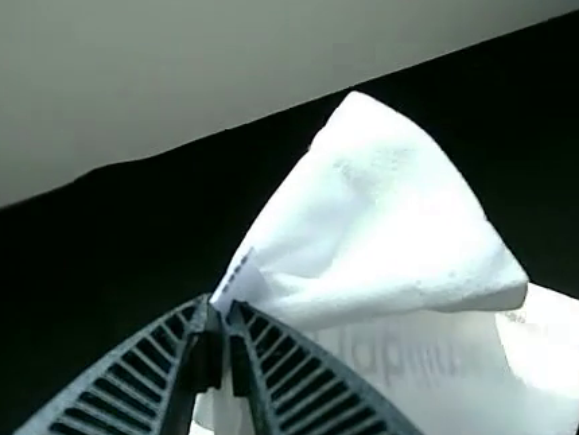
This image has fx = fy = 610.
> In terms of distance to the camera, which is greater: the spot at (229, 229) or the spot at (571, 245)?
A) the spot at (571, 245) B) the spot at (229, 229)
B
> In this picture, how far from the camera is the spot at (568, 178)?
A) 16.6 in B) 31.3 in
A
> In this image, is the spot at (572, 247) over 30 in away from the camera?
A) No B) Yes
A
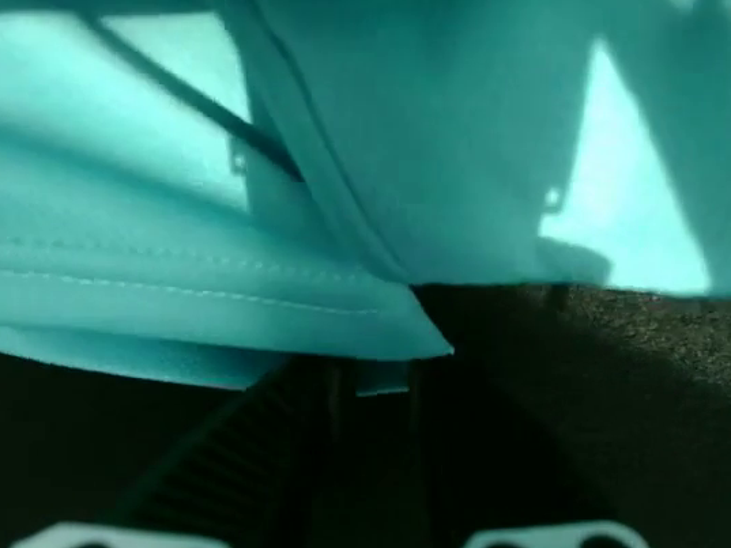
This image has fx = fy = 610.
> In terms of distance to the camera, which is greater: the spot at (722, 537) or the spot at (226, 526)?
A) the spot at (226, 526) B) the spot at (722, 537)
B
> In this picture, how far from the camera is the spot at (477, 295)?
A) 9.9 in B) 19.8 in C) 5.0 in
C
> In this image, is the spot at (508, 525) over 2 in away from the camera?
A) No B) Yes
B
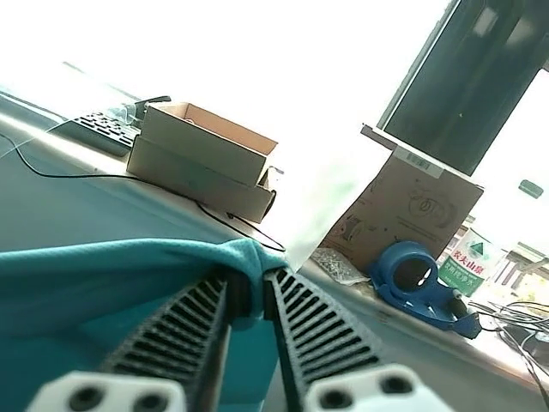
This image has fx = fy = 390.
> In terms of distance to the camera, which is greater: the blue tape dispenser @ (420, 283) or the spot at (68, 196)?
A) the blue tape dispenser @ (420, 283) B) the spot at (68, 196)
A
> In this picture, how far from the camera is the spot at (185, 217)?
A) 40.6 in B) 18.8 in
B
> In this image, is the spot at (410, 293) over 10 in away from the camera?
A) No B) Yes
B
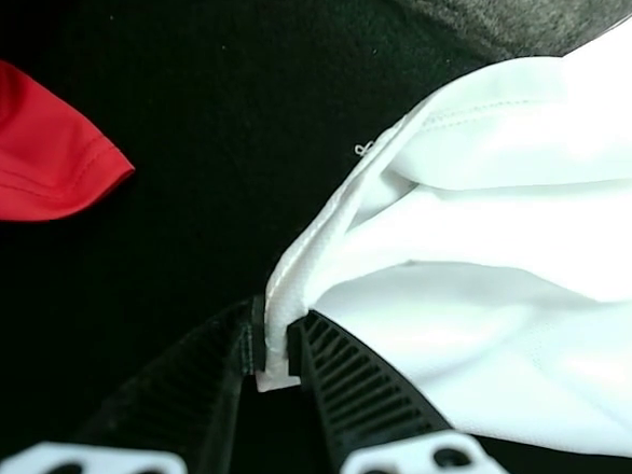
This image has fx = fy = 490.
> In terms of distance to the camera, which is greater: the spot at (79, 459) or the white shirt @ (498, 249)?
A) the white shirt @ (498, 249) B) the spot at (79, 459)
A
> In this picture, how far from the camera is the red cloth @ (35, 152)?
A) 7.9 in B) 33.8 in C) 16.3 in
A
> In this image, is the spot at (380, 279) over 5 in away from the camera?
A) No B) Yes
B
